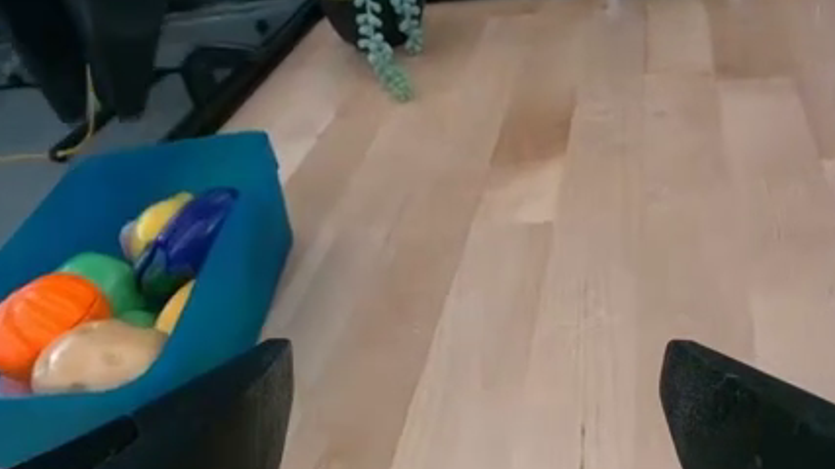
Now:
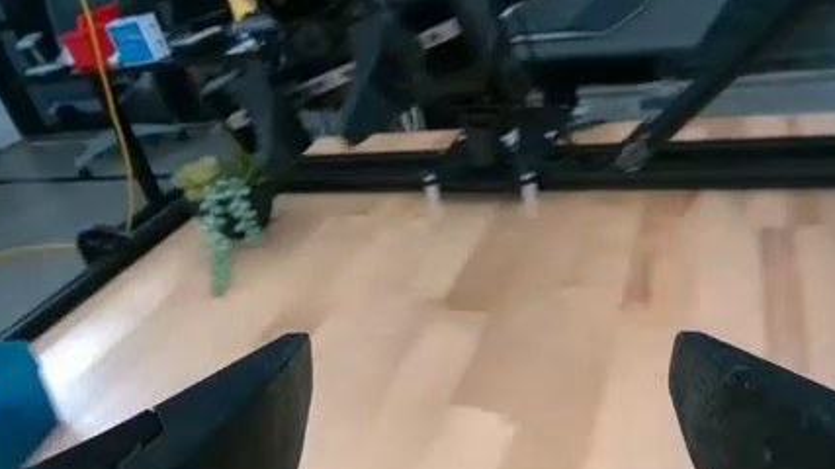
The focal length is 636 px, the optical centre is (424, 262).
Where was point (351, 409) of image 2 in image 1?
[693, 181]
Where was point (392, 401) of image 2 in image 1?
[742, 167]
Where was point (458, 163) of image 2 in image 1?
out of view
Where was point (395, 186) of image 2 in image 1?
out of view
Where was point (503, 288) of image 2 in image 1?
[783, 55]
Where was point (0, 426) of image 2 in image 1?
[259, 235]
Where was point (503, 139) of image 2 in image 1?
out of view
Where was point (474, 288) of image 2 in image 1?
[745, 59]
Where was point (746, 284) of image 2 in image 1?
out of view
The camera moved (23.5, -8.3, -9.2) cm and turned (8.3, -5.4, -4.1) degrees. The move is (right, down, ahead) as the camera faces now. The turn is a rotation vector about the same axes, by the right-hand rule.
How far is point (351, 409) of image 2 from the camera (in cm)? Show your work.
Same point in image 1: (693, 181)
Lens distortion: small
Without the rotation = (693, 181) rotated by (-8.3, 5.4, 4.1) degrees = (767, 294)
Disparity in x = 767 - 351 = 416 px
Pixels from centre = 767 - 424 = 343 px
Depth = (focal length * move right - pixels from centre * move ahead) / disparity = (636 * 23.5 - 343 * (-9.2)) / 416 = (14946 - (-3155.6)) / 416 = 18101.6 / 416 = 43.5 cm
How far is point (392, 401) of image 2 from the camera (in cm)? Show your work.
Same point in image 1: (742, 167)
Lens distortion: small
Without the rotation = (742, 167) rotated by (-8.3, 5.4, 4.1) degrees = (821, 283)
Disparity in x = 821 - 392 = 429 px
Pixels from centre = 821 - 424 = 397 px
Depth = (focal length * move right - pixels from centre * move ahead) / disparity = (636 * 23.5 - 397 * (-9.2)) / 429 = (14946 - (-3652.4)) / 429 = 18598.4 / 429 = 43.4 cm
